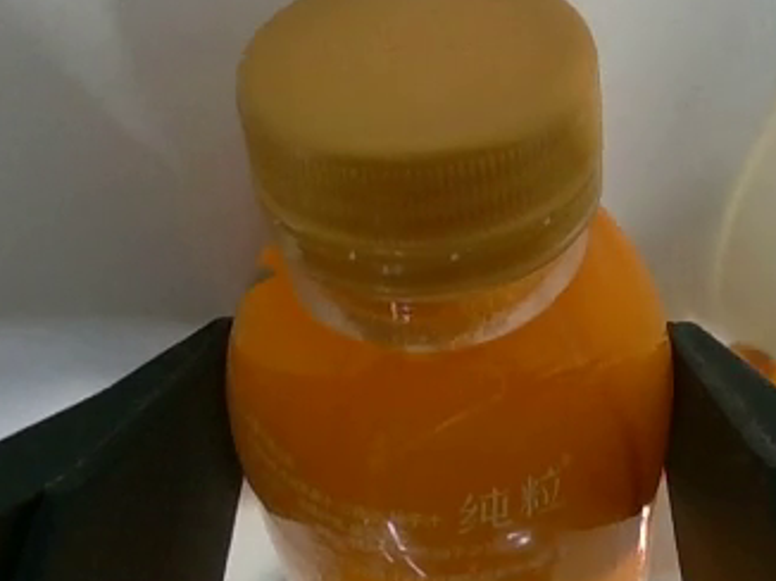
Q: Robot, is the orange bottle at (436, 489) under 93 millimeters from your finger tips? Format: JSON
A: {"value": true}
